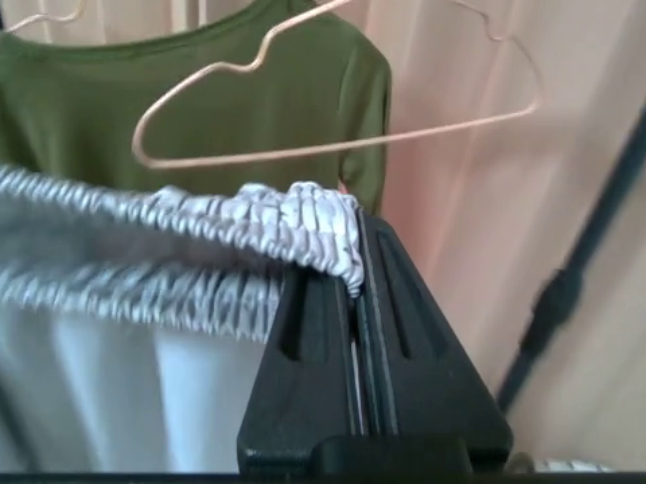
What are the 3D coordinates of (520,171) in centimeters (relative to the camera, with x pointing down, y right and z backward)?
(-9.8, 27.5, -61.5)

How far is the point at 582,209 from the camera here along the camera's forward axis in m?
0.62

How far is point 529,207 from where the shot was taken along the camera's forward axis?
0.64 meters

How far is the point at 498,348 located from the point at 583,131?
1.315ft

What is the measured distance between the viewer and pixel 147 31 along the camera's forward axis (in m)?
0.68

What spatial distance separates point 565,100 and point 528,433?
64.2 cm

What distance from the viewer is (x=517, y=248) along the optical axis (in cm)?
67.7

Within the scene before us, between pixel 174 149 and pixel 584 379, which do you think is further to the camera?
pixel 584 379

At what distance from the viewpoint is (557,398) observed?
793mm

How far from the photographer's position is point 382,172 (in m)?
0.63

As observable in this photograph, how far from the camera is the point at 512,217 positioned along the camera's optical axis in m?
0.65

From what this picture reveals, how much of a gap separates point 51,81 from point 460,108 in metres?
0.51

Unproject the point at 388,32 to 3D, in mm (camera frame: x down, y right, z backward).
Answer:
(-275, 86, -577)

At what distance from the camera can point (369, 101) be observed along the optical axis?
0.59 metres

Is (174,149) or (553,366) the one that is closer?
(174,149)

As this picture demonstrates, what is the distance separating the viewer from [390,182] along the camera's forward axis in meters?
0.69

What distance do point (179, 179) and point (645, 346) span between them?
2.423 ft

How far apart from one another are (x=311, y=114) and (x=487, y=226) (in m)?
0.32

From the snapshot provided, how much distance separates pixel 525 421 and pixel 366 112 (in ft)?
2.19

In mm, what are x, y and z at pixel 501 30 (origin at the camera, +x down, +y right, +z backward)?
(-260, 219, -540)

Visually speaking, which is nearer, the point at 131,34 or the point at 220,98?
the point at 220,98
